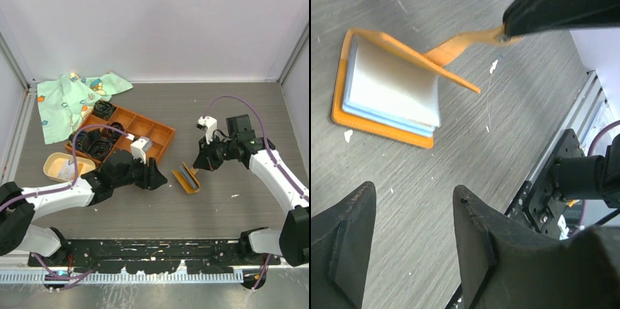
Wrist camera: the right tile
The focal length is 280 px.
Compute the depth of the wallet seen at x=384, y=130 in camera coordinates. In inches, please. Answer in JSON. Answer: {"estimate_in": 9.5}
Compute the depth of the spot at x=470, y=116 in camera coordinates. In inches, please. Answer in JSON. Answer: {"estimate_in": 13.2}
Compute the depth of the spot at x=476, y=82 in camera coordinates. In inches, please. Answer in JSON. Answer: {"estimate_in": 13.9}
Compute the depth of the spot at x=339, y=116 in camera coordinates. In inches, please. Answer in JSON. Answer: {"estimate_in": 8.3}
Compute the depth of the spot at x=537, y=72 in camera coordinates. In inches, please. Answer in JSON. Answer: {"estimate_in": 18.4}
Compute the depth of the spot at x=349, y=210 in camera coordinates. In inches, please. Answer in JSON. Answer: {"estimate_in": 3.8}
